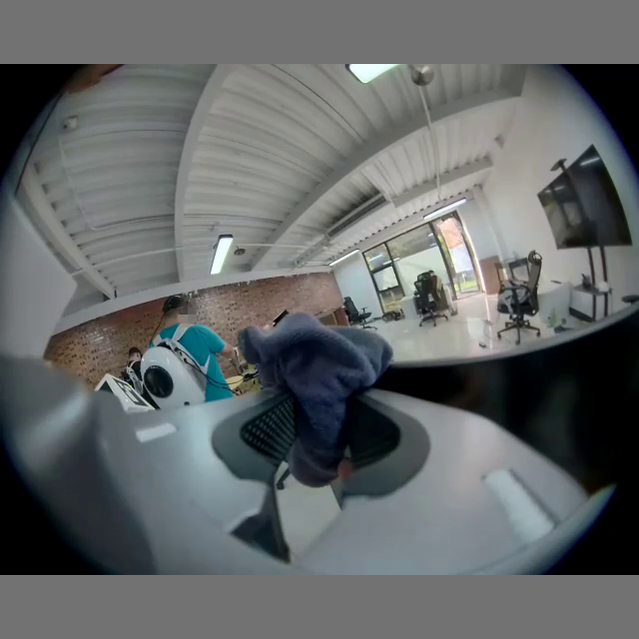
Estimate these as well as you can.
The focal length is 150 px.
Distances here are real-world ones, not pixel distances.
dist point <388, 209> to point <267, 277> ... 334 centimetres.
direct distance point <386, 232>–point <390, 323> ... 293 centimetres.
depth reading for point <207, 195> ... 125 centimetres.
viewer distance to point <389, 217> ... 359 centimetres.
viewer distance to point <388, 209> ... 241 centimetres.
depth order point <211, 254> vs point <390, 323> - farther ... Point <390, 323>.
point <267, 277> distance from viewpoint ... 400 centimetres.
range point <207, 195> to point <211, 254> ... 147 centimetres.
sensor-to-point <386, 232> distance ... 431 centimetres.
